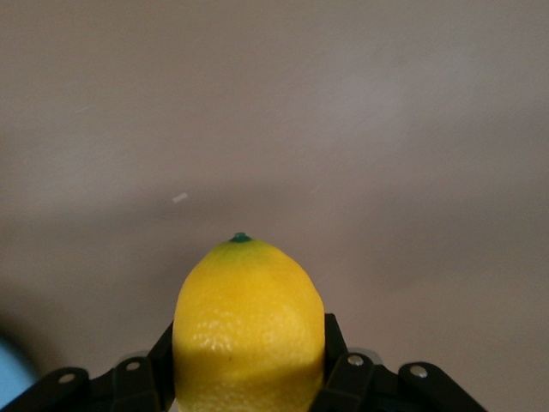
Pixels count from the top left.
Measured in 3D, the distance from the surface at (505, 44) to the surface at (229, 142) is 241 mm.
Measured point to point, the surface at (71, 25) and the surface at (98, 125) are 81 mm apart.
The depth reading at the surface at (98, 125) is 280 mm.
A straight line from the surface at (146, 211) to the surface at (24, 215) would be 109 mm long.
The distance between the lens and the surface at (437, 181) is 287 mm.
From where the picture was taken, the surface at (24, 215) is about 293 mm away.
